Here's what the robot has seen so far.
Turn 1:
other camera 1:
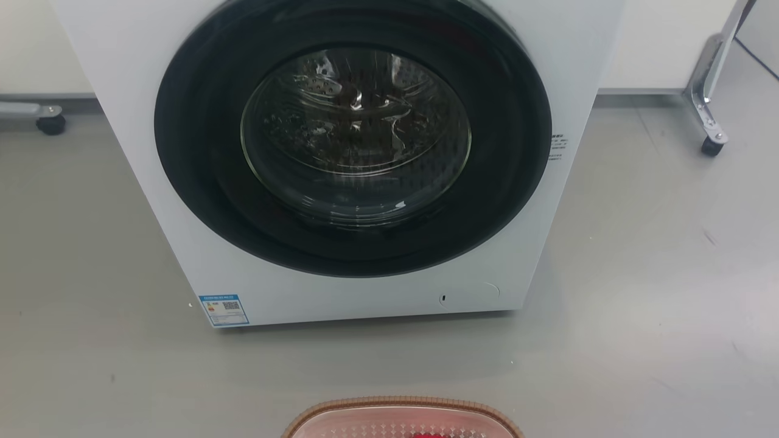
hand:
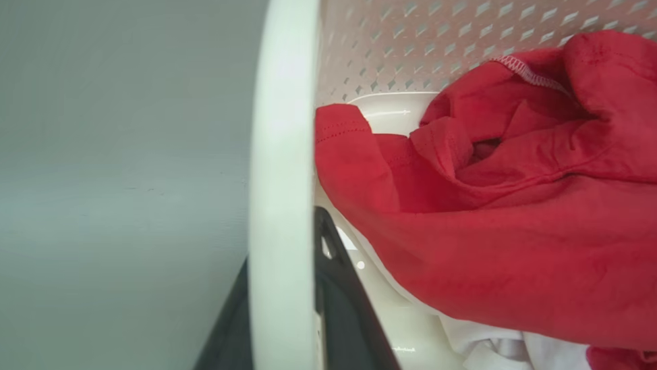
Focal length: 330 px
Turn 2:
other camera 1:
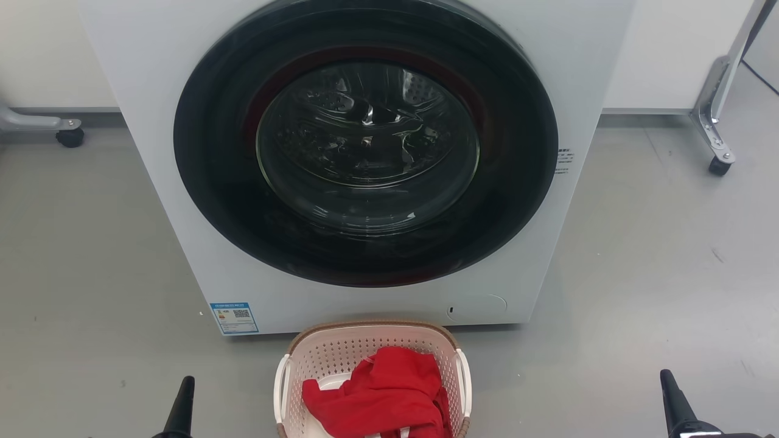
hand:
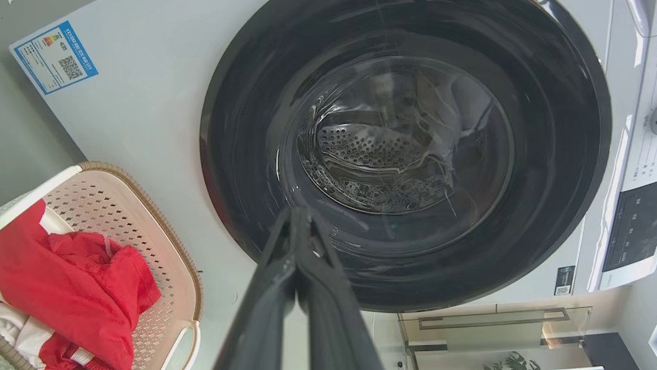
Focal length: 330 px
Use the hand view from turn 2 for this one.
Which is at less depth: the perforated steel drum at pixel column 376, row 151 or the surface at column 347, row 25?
The surface at column 347, row 25.
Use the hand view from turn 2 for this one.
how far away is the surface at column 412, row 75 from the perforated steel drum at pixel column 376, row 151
0.119 metres.
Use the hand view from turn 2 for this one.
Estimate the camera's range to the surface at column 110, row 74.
0.411 metres.
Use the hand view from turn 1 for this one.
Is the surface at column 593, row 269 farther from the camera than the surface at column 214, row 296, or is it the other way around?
The surface at column 214, row 296.
